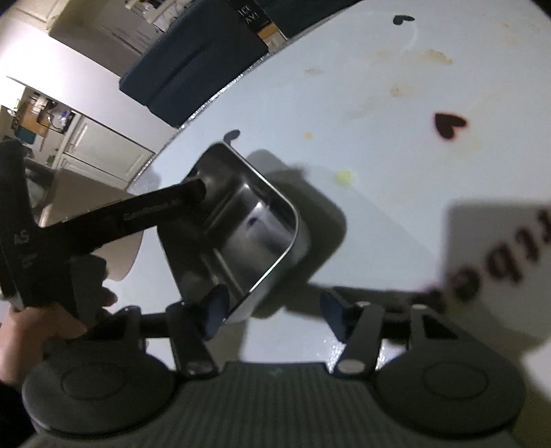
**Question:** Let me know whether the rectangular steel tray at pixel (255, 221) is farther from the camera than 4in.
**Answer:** Yes.

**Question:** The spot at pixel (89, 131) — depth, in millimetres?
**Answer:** Estimated at 1460mm.

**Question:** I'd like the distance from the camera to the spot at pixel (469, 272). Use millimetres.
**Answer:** The camera is 112mm from the spot at pixel (469, 272).

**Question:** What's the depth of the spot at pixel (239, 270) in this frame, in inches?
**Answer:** Close to 7.6in.

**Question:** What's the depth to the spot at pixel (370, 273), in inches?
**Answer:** Somewhere near 5.8in.

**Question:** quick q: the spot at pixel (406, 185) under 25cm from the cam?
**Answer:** Yes.

